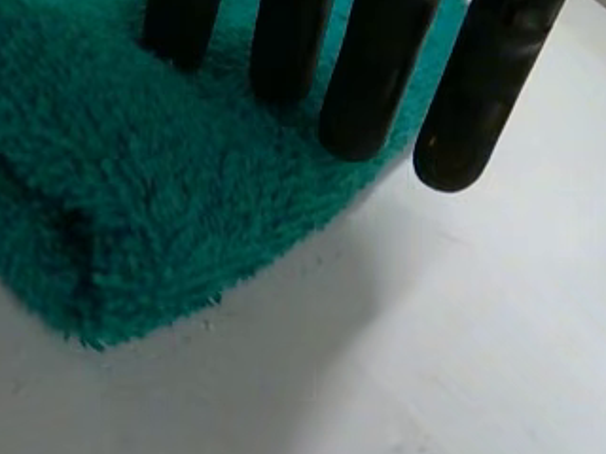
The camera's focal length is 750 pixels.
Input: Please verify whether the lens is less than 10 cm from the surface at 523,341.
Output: No
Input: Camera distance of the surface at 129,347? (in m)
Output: 0.128 m
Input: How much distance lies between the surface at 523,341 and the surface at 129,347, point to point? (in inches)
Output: 4.4 in
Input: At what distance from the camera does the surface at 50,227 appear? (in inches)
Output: 5.2 in
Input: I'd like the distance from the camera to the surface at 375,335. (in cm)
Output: 16.9 cm
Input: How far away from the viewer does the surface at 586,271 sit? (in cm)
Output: 24.8 cm
